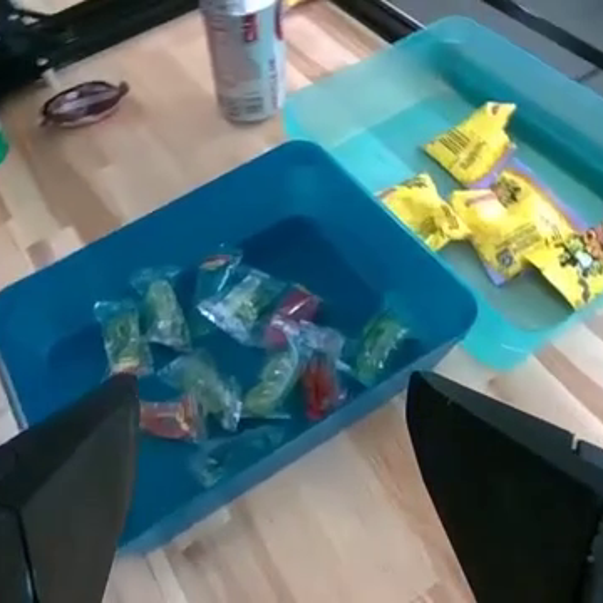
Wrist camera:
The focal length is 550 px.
The sideways and vertical offset from the gripper's axis to the silver can is 0.1 in left and 3.3 in up.
The gripper's remaining advance to be level with the silver can is 15.5 in.
